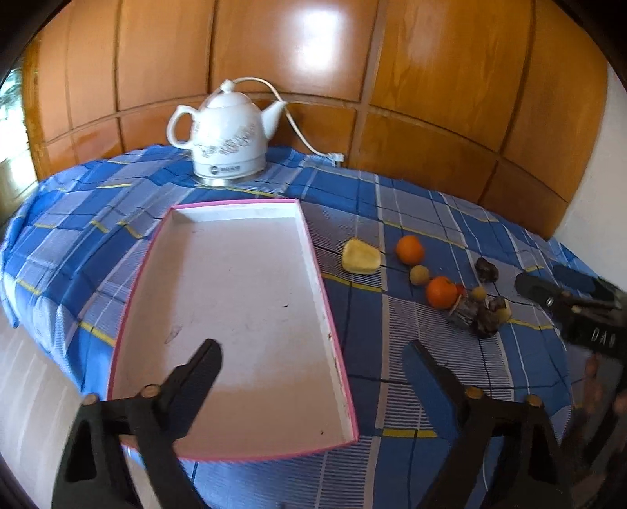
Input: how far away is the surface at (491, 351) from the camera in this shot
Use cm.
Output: 22.1
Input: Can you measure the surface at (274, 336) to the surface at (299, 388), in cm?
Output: 5.3
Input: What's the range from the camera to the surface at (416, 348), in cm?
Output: 9.7
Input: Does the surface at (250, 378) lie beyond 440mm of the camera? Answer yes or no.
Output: no
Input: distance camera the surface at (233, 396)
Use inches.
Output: 6.5
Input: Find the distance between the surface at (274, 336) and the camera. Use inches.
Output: 8.2
